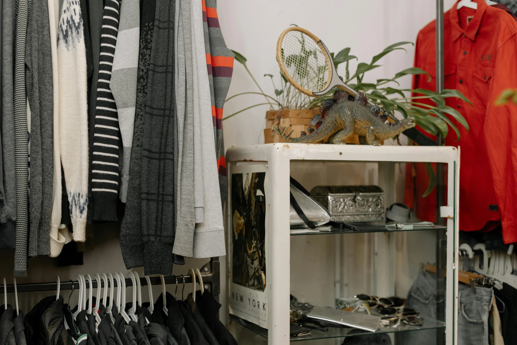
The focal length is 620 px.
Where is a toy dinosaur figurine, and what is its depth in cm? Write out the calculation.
Pixel: (348, 122)
Opposite edges: (273, 128), (410, 119)
Size in the image = √((410 − 273)² + (128 − 119)²) = 137 px
Real size ≈ 41.4 cm
Depth = focal length × real size / size in the image = 620 × 41.4 / 137 = 187.4 cm
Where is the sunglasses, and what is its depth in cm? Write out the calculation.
Pixel: (382, 301)
Opposite edges: (354, 296), (405, 303)
Size in the image = √((405 − 354)² + (303 − 296)²) = 51 px
Real size ≈ 17.5 cm
Depth = focal length × real size / size in the image = 620 × 17.5 / 51 = 212.7 cm
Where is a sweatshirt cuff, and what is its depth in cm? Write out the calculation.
Pixel: (157, 258)
Opposite edges: (154, 241), (161, 273)
Size in the image = √((161 − 154)² + (273 − 241)²) = 33 px
Real size ≈ 8.4 cm
Depth = focal length × real size / size in the image = 620 × 8.4 / 33 = 157.8 cm
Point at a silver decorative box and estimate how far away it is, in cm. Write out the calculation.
Pixel: (351, 202)
Opposite edges: (310, 196), (383, 207)
Size in the image = √((383 − 310)² + (207 − 196)²) = 74 px
Real size ≈ 23.8 cm
Depth = focal length × real size / size in the image = 620 × 23.8 / 74 = 199.4 cm
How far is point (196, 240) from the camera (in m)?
1.61
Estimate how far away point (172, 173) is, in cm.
161.4
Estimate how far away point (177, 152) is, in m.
1.62
